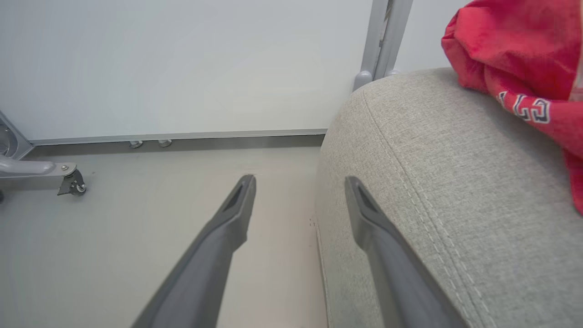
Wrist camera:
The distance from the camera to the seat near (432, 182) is 6 inches.
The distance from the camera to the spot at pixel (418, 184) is 6 inches.
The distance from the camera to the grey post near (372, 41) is 20 inches.
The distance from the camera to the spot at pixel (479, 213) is 5 inches.
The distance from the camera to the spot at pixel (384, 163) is 7 inches.
